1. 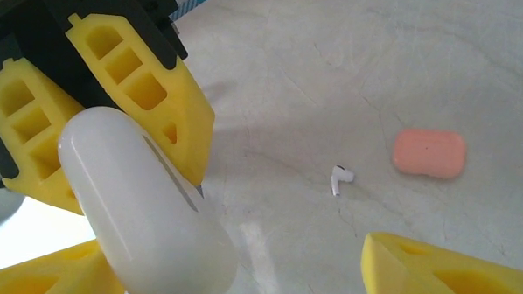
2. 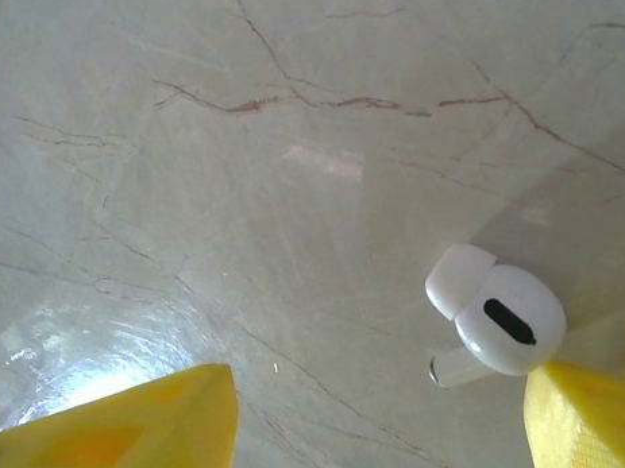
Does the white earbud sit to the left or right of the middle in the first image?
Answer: right
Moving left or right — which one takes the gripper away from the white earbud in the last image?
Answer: left
